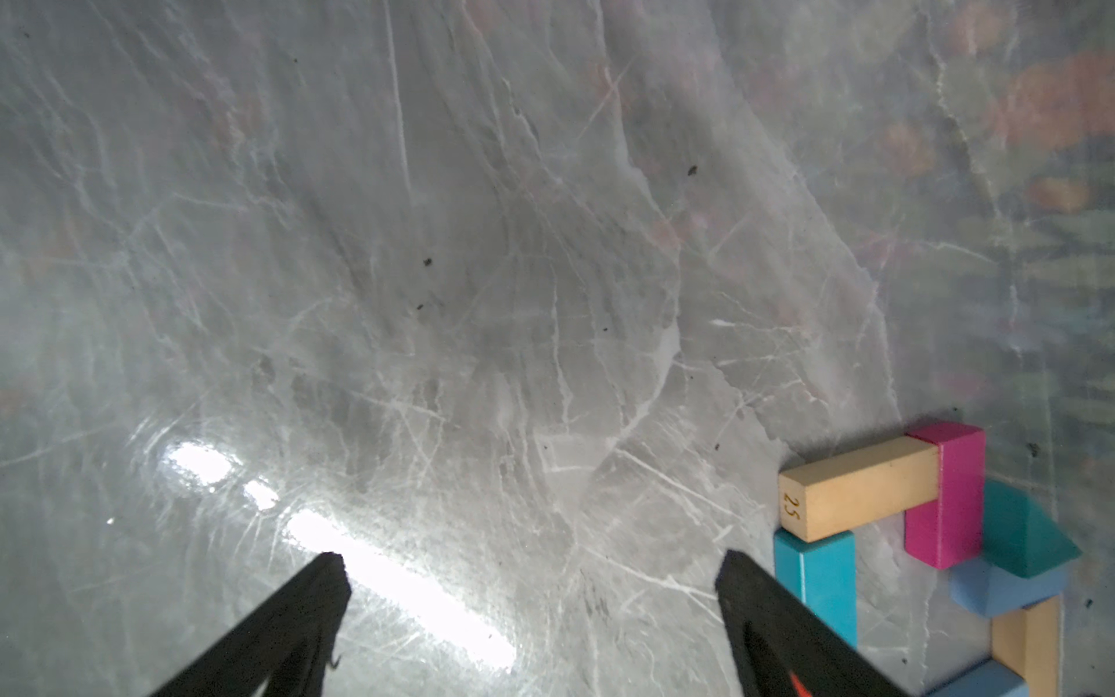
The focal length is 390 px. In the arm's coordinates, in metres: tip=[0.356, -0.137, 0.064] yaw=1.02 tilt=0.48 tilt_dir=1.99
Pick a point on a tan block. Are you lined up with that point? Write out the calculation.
Tan block: pixel (865, 485)
Spot straight below the gripper: (505, 484)
Gap right in the picture ≈ 0.155 m
Gap up in the picture ≈ -0.012 m
Picture right, in the arm's axes = (cos(yaw), sin(yaw)) = (cos(1.02), sin(1.02)) = (0.523, 0.852)
Picture up, in the arm's axes = (-sin(yaw), cos(yaw)) = (-0.852, 0.523)
Move = gap right × picture right + gap up × picture up = 0.155 × (0.523, 0.852) + (-0.012) × (-0.852, 0.523) = (0.091, 0.126) m
Goal = tip + move = (0.356, -0.137) + (0.091, 0.126) = (0.447, -0.011) m
Length of the move = √(0.091² + 0.126²) = 0.155 m
Lined up (within 0.02 m)? 0.155 ≥ 0.02, so no
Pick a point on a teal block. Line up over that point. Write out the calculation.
Teal block: pixel (815, 567)
Spot straight below the gripper: (505, 484)
Gap right in the picture ≈ 0.131 m
Gap up in the picture ≈ -0.044 m
Picture right, in the arm's axes = (cos(yaw), sin(yaw)) = (cos(1.02), sin(1.02)) = (0.523, 0.852)
Picture up, in the arm's axes = (-sin(yaw), cos(yaw)) = (-0.852, 0.523)
Move = gap right × picture right + gap up × picture up = 0.131 × (0.523, 0.852) + (-0.044) × (-0.852, 0.523) = (0.106, 0.089) m
Goal = tip + move = (0.356, -0.137) + (0.106, 0.089) = (0.462, -0.048) m
Length of the move = √(0.106² + 0.089²) = 0.138 m
Already lined up (within 0.02 m)? 0.138 ≥ 0.02, so no
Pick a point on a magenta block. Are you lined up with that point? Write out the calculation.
Magenta block: pixel (946, 521)
Spot straight below the gripper: (505, 484)
Gap right in the picture ≈ 0.207 m
Gap up in the picture ≈ -0.034 m
Picture right, in the arm's axes = (cos(yaw), sin(yaw)) = (cos(1.02), sin(1.02)) = (0.523, 0.852)
Picture up, in the arm's axes = (-sin(yaw), cos(yaw)) = (-0.852, 0.523)
Move = gap right × picture right + gap up × picture up = 0.207 × (0.523, 0.852) + (-0.034) × (-0.852, 0.523) = (0.137, 0.159) m
Goal = tip + move = (0.356, -0.137) + (0.137, 0.159) = (0.493, 0.022) m
Length of the move = √(0.137² + 0.159²) = 0.210 m
Lined up (within 0.02 m)? 0.210 ≥ 0.02, so no
